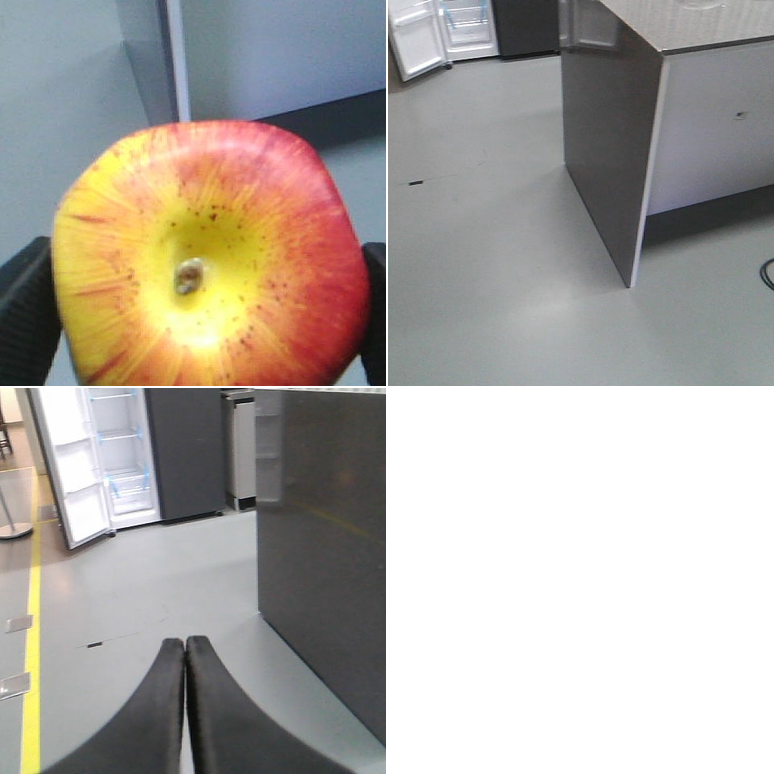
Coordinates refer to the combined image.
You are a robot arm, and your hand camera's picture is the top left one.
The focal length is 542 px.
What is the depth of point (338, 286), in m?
0.10
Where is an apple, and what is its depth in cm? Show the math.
Location: (208, 271)
Edges: (54, 272), (366, 272)
Size in pixels = 366 - 54 = 312 px
True size ≈ 6.0 cm
Distance = focal length × true size / size in pixels = 542 × 6.0 / 312 = 10.4 cm
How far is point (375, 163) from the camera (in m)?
1.42
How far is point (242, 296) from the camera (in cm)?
10.0
